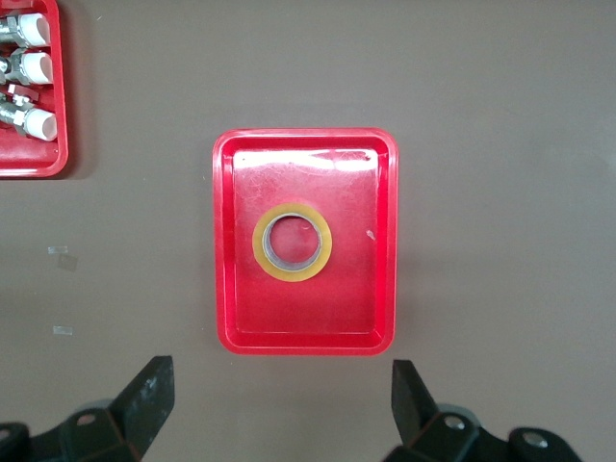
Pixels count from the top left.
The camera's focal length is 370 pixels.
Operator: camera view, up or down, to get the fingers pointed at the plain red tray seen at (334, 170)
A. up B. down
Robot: A
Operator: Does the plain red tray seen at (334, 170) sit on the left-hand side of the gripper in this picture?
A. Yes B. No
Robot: B
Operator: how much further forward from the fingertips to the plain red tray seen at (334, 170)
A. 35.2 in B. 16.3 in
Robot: B
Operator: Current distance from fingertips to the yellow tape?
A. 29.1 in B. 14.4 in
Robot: B
